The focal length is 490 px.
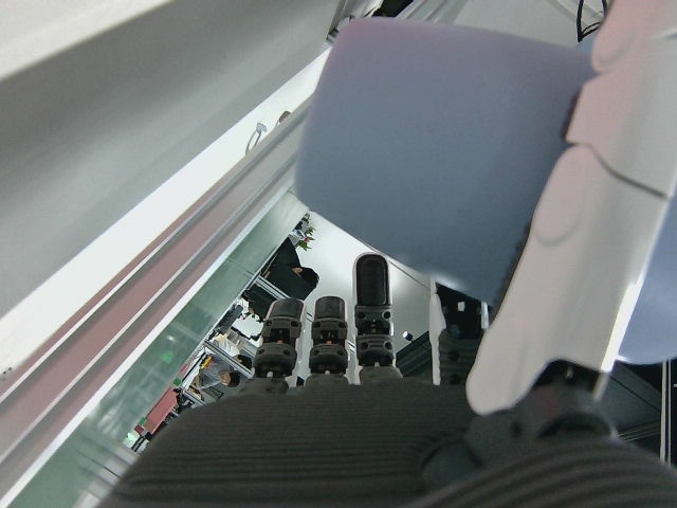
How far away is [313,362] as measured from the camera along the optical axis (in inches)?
8.29

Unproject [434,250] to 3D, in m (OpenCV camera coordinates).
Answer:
(0.023, -0.002, 0.118)

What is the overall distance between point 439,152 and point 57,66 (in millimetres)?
412

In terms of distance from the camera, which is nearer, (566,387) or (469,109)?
(566,387)

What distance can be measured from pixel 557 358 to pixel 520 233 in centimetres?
4.0

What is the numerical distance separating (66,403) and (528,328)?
0.255 m

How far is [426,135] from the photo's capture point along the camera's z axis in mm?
107

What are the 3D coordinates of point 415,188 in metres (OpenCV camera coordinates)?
(0.017, -0.015, 0.111)

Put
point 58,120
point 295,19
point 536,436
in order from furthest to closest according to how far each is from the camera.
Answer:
1. point 295,19
2. point 58,120
3. point 536,436

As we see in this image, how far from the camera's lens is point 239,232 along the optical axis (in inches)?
14.12

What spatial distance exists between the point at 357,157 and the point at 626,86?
0.182 ft

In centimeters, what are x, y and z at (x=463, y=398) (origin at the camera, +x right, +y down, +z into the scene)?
(2.3, 2.7, 9.2)

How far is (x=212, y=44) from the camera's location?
2.029 feet

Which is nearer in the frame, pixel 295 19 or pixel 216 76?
pixel 216 76

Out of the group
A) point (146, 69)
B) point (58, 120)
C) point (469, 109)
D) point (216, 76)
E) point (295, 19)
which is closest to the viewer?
point (469, 109)

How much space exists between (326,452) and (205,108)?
0.713 m

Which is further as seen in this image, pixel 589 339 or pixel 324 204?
pixel 324 204

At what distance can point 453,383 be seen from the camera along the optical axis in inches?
6.32

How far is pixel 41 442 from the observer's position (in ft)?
0.793

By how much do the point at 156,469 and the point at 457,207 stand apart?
0.255ft

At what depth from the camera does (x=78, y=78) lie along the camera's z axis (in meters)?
0.435

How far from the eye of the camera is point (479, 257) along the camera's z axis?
0.115 metres

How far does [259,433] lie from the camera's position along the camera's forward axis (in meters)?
0.081
